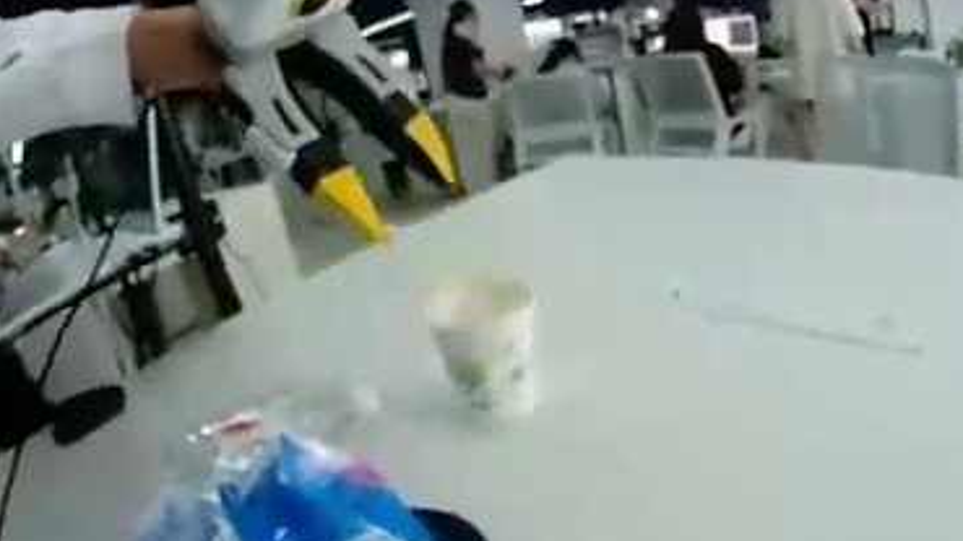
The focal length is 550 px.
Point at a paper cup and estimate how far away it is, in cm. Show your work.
Position in the image: (503, 375)
Edges: (479, 278), (483, 411)
Size in the image = sqrt((483 - 479)^2 + (411 - 278)^2) = 133 px
Real size: about 9.3 cm
Depth = focal length * real size / size in the image = 550 * 9.3 / 133 = 38.5 cm
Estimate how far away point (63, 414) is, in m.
0.517
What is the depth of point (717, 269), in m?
0.495
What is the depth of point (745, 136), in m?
2.206
